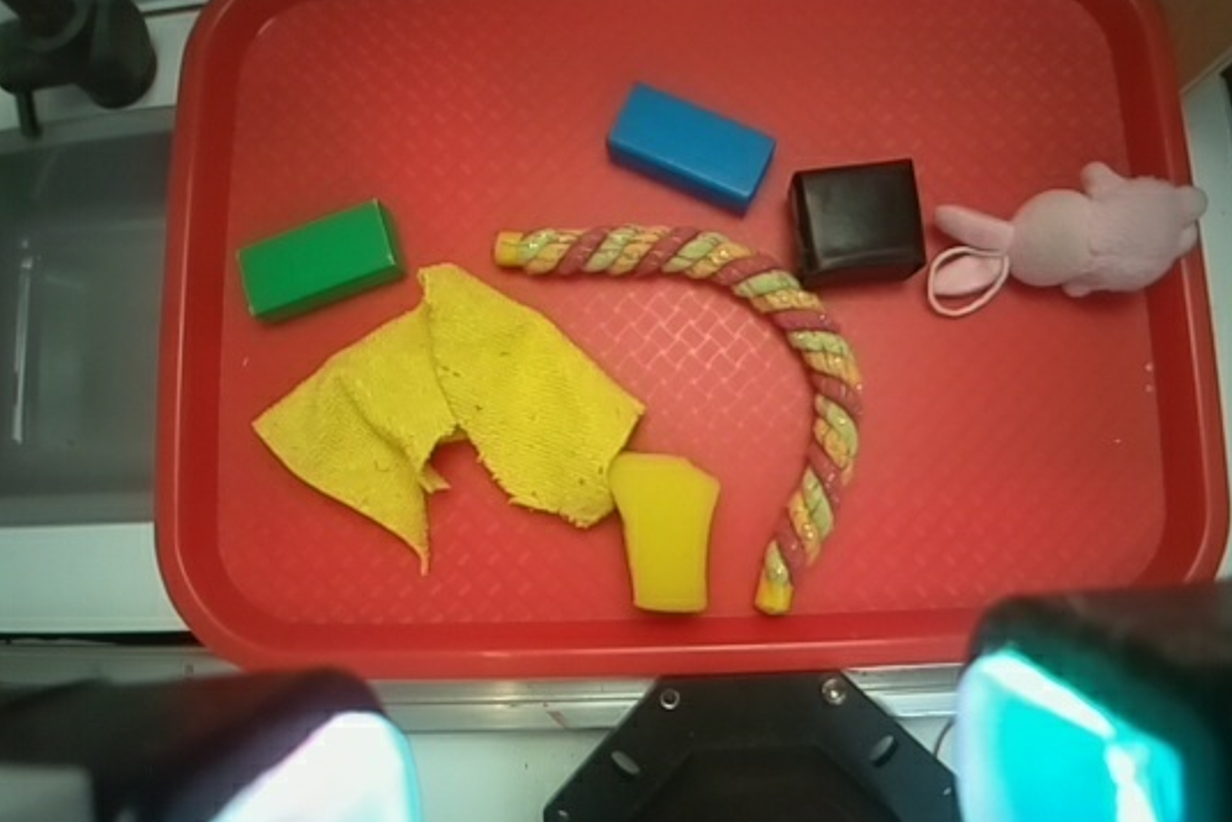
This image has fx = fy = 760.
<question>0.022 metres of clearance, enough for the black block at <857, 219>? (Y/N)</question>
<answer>N</answer>
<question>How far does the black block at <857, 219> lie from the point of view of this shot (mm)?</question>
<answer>286 millimetres</answer>
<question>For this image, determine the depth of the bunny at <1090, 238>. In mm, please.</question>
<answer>281 millimetres</answer>
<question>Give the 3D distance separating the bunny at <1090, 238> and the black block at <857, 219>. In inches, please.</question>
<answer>3.5 inches</answer>
